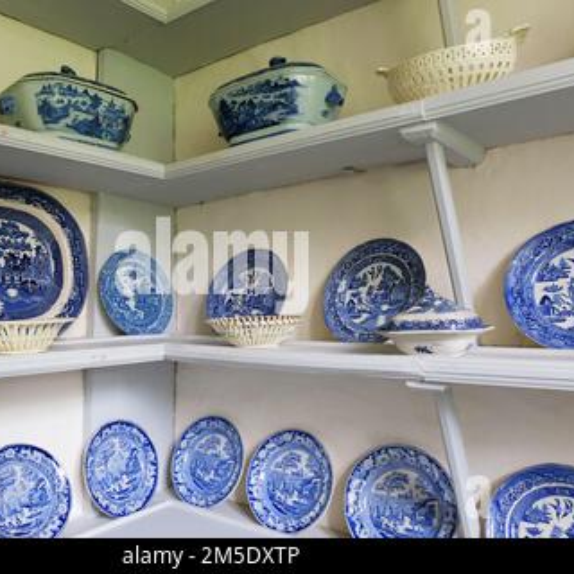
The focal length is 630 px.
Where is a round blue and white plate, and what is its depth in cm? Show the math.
Pixel: (400, 495)
Edges: (347, 488), (456, 506)
Size in the image = sqrt((456 - 347)^2 + (506 - 488)^2) = 110 px
Physical size ≈ 22.8 cm
Depth = focal length * physical size / size in the image = 630 * 22.8 / 110 = 130.6 cm
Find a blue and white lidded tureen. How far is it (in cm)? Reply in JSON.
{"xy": [69, 108], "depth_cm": 128.8}
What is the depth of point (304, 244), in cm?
151.9
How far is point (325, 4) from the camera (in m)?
1.44
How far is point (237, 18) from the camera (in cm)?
151.0
